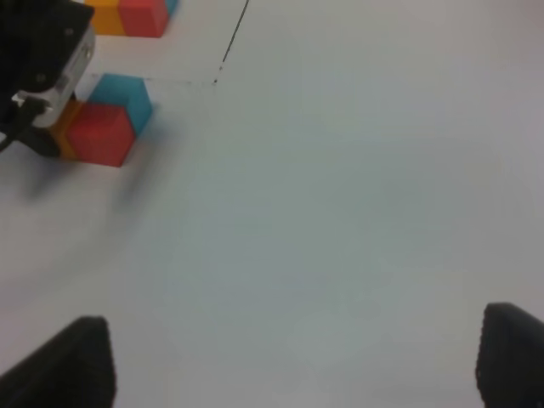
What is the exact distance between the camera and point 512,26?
0.55 metres

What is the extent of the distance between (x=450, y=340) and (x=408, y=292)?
42 millimetres

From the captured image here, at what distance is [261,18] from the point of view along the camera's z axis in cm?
59.2

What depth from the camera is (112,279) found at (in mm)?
395

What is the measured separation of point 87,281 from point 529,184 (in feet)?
1.18

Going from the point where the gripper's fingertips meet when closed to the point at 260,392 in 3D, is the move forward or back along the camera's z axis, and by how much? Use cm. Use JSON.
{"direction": "forward", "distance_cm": 21.5}

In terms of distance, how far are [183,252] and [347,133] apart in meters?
0.19

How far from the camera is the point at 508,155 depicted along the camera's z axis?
442mm

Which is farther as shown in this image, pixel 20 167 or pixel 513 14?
pixel 513 14

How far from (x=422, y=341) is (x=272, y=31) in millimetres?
379

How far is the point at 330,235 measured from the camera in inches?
15.97

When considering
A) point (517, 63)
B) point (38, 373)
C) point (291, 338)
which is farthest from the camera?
point (517, 63)

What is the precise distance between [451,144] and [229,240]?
214 mm

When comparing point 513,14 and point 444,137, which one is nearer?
point 444,137

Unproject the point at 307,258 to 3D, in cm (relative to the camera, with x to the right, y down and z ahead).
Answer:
(2.9, 4.0, 39.4)

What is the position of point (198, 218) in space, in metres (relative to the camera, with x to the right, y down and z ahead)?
(-0.060, 0.009, 0.425)

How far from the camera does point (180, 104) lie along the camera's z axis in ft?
1.68

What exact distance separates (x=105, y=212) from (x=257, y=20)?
0.29 m

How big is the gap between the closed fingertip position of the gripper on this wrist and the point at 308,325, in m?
0.25

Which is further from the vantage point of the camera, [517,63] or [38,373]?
[517,63]

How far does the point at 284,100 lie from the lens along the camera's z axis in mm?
505

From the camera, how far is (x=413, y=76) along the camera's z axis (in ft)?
1.68

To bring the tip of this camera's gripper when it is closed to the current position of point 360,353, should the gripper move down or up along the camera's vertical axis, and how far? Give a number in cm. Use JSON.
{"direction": "down", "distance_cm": 6.7}

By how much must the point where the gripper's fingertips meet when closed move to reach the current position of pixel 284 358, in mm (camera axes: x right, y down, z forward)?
(5, 72, 228)

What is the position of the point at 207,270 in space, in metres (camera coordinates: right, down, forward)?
(-0.048, 0.049, 0.394)

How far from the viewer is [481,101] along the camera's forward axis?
484 millimetres

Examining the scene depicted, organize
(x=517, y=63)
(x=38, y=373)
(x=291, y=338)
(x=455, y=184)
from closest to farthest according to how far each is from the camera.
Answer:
1. (x=38, y=373)
2. (x=291, y=338)
3. (x=455, y=184)
4. (x=517, y=63)
